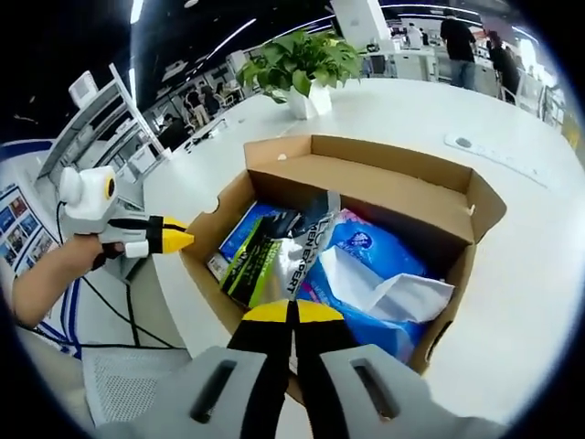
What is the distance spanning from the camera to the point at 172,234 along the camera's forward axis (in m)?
0.208

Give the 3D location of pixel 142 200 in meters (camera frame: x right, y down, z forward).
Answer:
(-0.902, -0.091, 0.896)

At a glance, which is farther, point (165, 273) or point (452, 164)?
point (165, 273)

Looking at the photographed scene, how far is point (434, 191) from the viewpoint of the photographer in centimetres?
19.2

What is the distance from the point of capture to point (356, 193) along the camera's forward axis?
0.573 ft

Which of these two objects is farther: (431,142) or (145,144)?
(145,144)

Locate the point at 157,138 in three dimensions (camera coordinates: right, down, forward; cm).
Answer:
(-170.7, -98.1, 185.7)

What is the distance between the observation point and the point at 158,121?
4.573 metres

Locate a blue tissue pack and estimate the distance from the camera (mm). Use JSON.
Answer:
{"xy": [358, 242], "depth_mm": 142}

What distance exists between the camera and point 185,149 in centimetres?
105.4

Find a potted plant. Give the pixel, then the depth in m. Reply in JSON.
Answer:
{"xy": [302, 64], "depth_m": 0.407}

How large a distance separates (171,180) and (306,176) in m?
0.763

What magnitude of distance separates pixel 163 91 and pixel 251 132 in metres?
6.387

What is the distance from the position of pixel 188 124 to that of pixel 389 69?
5378 millimetres

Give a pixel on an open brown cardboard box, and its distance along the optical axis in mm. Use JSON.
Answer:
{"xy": [366, 178], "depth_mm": 224}

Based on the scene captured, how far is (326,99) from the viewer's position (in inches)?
21.29

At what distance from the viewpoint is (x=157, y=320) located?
1.192 m

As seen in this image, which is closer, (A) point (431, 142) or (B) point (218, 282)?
(B) point (218, 282)

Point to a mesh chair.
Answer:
(119, 384)

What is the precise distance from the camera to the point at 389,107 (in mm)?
460

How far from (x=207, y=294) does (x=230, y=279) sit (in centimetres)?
5.5
